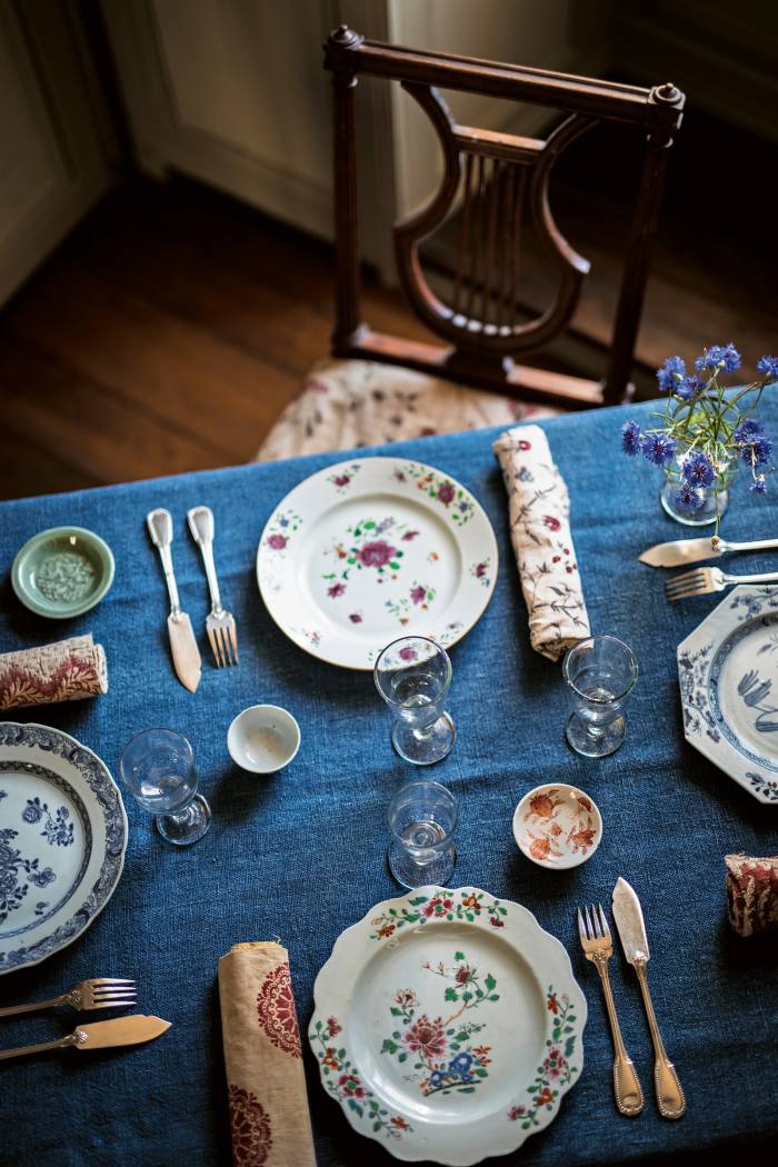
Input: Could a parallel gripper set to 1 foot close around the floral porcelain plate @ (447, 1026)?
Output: yes
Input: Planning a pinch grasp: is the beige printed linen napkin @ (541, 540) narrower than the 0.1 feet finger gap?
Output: no
